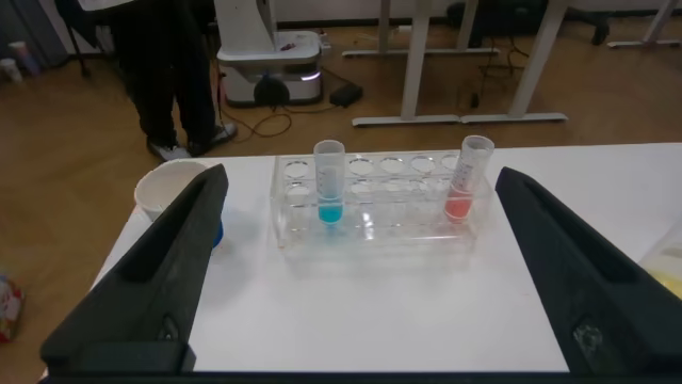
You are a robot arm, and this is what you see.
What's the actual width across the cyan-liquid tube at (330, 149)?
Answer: It's about 2.7 cm across.
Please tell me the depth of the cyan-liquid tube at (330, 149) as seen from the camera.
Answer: It's roughly 34.6 cm from the lens.
